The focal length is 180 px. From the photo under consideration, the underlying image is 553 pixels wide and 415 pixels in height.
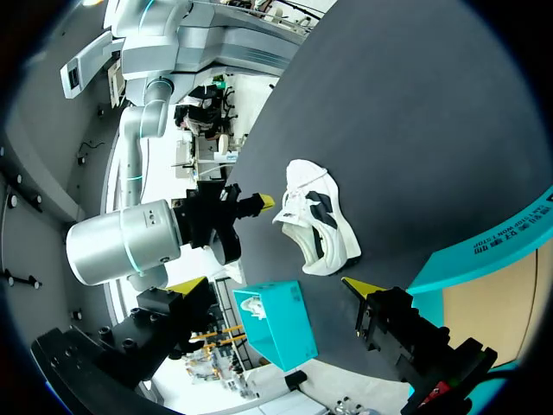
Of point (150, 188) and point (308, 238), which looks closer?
point (308, 238)

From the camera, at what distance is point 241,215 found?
32.2 centimetres

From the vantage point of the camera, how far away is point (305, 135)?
46.6 centimetres

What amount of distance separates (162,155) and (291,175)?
391.8cm

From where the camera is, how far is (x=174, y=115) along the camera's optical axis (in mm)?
3400

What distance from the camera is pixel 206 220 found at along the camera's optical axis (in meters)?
0.259

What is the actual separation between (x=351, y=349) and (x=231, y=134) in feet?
12.459

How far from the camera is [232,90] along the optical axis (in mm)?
3445

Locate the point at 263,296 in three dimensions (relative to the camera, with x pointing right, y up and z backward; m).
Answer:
(-0.033, -0.248, -0.492)

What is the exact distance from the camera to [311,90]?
413mm

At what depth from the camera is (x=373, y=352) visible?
29.6cm

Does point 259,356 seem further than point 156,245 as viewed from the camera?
Yes

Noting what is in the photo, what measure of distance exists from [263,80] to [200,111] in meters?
1.588

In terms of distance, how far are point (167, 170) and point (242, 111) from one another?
1921 mm

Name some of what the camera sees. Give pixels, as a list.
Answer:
- shoe [315, 229]

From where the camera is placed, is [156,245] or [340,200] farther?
[340,200]

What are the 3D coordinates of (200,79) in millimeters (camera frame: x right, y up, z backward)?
(-343, 608, -628)

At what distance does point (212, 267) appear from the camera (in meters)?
3.016
